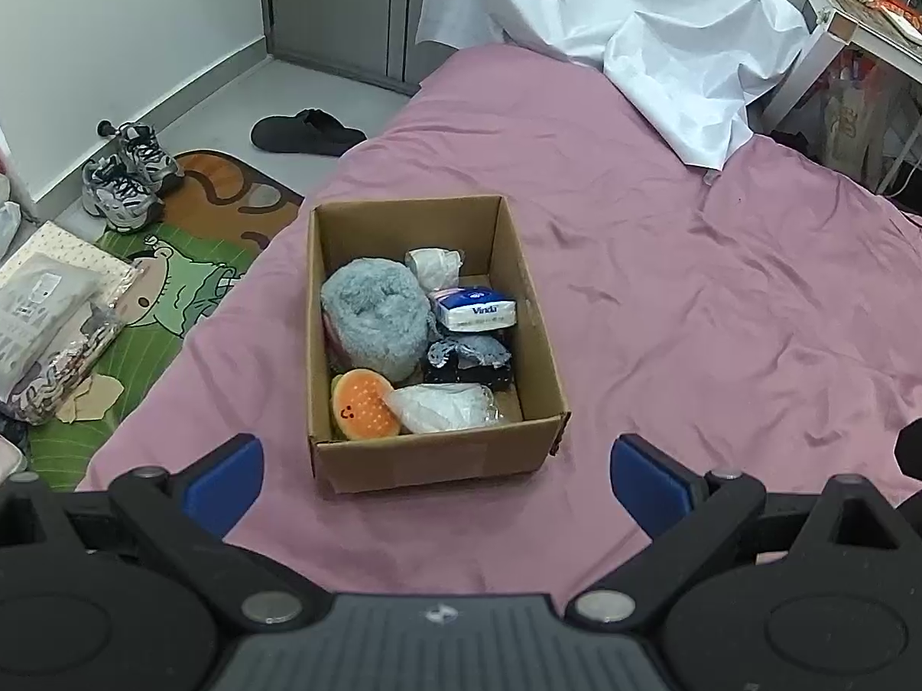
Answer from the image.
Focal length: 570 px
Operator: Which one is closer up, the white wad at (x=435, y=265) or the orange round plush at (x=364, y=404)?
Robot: the orange round plush
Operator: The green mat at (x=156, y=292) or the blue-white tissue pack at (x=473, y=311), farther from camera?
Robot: the green mat
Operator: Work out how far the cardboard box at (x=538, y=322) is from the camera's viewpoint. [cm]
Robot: 37.2 cm
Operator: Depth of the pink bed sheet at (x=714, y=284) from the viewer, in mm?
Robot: 516 mm
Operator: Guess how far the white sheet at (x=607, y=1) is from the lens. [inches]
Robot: 31.8 in
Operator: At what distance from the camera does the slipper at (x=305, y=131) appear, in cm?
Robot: 130.0 cm
